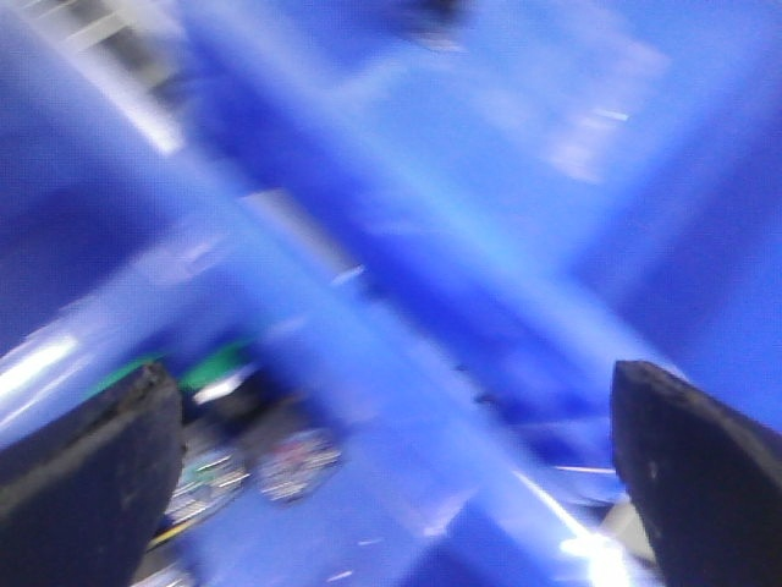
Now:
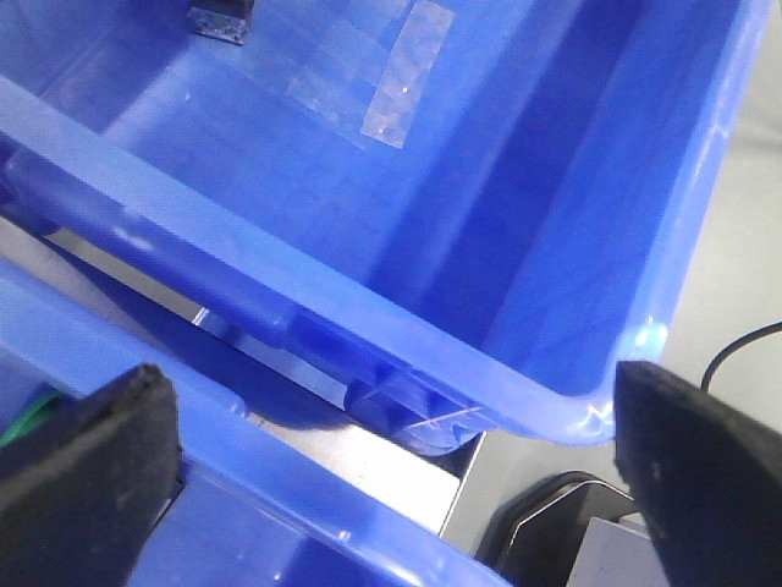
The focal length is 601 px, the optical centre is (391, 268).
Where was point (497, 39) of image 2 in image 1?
[714, 98]
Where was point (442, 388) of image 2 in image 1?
hidden
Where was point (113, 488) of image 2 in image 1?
on the gripper
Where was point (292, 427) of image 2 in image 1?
hidden
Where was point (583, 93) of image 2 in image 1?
out of view
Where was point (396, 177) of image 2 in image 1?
[583, 213]
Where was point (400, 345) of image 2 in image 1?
hidden
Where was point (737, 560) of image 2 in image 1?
on the gripper
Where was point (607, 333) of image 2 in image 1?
out of view
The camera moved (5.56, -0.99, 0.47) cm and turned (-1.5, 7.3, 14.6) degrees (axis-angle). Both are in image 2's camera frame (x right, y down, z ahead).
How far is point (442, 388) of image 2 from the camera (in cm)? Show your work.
In image 1: hidden, so can't triangulate
Estimated depth ~ 19.1 cm
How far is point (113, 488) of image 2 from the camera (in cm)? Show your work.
In image 1: it moves with the camera, so can't triangulate
Estimated depth ~ 9.3 cm
